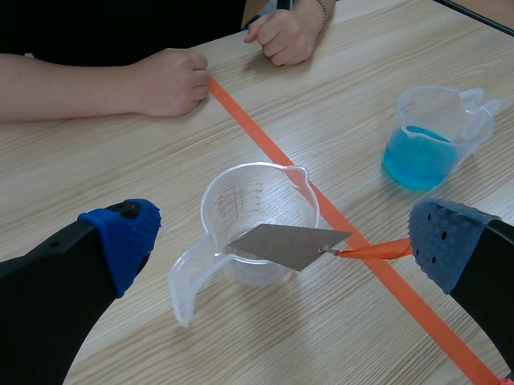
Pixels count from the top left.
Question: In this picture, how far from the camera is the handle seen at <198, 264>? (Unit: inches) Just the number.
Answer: 9.0

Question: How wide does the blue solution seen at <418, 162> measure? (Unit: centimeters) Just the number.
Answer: 7.1

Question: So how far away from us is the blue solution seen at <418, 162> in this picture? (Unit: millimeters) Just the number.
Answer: 326

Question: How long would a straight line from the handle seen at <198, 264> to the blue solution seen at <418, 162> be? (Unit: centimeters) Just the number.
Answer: 24.6

